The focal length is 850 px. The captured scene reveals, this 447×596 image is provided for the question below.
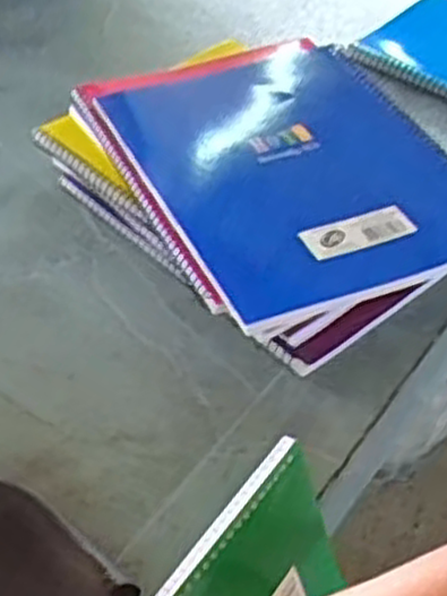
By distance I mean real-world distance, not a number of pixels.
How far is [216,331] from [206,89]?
195mm

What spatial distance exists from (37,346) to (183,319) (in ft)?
0.302

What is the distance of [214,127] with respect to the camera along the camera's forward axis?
611mm

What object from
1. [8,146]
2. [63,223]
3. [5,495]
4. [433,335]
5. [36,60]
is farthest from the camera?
[36,60]

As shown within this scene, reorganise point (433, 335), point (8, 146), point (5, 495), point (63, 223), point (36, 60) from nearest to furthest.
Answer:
point (5, 495), point (433, 335), point (63, 223), point (8, 146), point (36, 60)

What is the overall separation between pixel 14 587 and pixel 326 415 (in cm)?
20.2

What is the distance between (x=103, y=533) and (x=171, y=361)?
0.404 feet

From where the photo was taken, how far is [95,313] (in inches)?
21.34

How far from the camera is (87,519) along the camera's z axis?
43.4 centimetres

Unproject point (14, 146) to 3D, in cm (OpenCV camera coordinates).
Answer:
(-16.2, -11.6, 67.1)

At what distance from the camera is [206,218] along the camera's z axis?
1.991 feet

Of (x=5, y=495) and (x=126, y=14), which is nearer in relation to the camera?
(x=5, y=495)

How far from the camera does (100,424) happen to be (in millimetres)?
477

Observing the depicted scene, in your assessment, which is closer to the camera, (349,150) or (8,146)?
(349,150)

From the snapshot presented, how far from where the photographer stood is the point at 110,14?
33.02 inches

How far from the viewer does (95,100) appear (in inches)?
24.83

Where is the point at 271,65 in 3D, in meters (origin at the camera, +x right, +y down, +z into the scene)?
(0.035, -0.169, 0.646)

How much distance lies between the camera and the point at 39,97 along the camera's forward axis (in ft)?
2.364

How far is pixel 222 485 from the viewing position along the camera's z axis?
0.450 metres

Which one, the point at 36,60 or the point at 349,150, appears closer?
the point at 349,150

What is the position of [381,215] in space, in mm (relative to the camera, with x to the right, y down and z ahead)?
(100, -51, 546)

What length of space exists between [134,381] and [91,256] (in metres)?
0.119

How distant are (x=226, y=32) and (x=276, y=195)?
272mm
